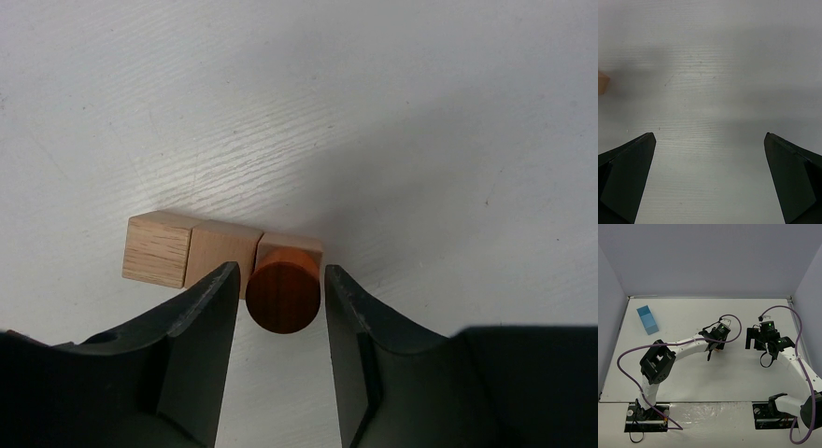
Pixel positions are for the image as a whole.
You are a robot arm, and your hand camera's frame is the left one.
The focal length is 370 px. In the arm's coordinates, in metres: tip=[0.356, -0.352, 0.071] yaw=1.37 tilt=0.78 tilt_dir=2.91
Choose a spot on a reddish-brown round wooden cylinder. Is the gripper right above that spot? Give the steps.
Reddish-brown round wooden cylinder: at (283, 297)
Where the gripper would land: (281, 271)
Offset right in the picture: about 0.001 m
Offset up in the picture: about -0.007 m
Picture right, in the arm's axes = (cos(yaw), sin(yaw)) = (cos(1.37), sin(1.37)) = (0.199, 0.980)
Picture up, in the arm's axes = (-sin(yaw), cos(yaw)) = (-0.980, 0.199)
Move = offset right * picture right + offset up * picture up = 0.001 * (0.199, 0.980) + (-0.007) * (-0.980, 0.199) = (0.007, 0.000) m
Target = tip + move = (0.356, -0.352) + (0.007, 0.000) = (0.363, -0.352) m
Distance to move = sqrt(0.007^2 + 0.000^2) = 0.007 m
Lined up (within 0.02 m)? 0.007 < 0.02, so yes
